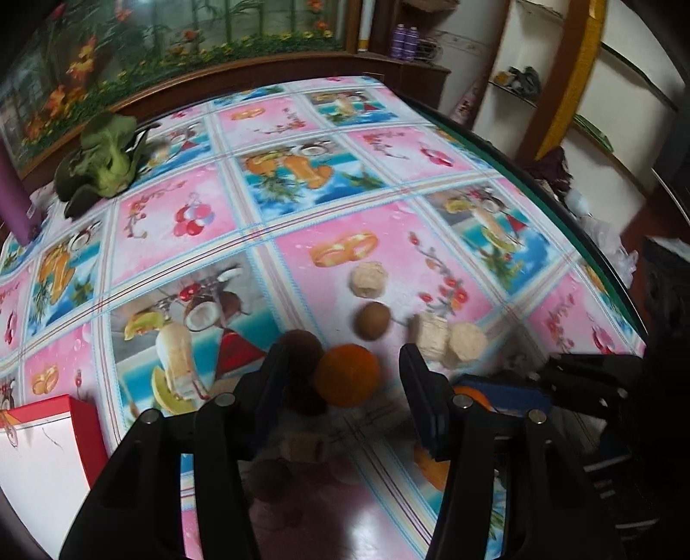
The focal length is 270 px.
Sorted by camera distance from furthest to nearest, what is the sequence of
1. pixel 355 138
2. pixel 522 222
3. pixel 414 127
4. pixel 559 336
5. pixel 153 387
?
pixel 414 127, pixel 355 138, pixel 522 222, pixel 559 336, pixel 153 387

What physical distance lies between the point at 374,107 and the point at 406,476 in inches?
18.03

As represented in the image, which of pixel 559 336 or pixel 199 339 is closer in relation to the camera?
pixel 199 339

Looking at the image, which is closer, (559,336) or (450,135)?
(559,336)

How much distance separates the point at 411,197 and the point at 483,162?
0.575 feet

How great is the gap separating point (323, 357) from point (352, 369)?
0.015 m

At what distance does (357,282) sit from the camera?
0.159 metres

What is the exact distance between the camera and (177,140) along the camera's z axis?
0.272m

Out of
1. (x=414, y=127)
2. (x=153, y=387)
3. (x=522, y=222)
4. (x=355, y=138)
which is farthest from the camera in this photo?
(x=414, y=127)

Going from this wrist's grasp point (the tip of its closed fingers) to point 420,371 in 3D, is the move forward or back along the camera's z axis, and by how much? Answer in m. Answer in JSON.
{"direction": "back", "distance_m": 0.034}

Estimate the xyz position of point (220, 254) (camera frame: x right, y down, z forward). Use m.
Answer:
(-0.087, -0.021, 0.175)

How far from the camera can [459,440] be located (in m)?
0.062

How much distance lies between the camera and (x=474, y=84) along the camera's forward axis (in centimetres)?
88.8

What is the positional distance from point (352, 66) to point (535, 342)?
1.351 meters

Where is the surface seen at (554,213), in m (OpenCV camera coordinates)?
(0.282, -0.093, 0.258)

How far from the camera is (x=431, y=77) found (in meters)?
1.048

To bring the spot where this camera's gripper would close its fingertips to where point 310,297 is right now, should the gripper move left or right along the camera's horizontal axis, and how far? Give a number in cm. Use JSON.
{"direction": "left", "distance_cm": 1.9}

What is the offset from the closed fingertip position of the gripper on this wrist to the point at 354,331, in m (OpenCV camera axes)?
(0.007, -0.007, 0.023)

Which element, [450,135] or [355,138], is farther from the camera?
[450,135]

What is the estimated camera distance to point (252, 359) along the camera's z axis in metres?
0.138

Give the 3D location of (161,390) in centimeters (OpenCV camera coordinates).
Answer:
(-10.6, 6.3, 11.9)

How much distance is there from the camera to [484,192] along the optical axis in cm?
25.5

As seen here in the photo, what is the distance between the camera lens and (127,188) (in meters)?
0.218

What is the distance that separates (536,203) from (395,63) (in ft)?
3.791

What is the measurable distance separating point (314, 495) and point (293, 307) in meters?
0.109

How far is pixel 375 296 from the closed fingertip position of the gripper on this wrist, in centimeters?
4.9

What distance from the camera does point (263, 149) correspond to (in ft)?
0.853
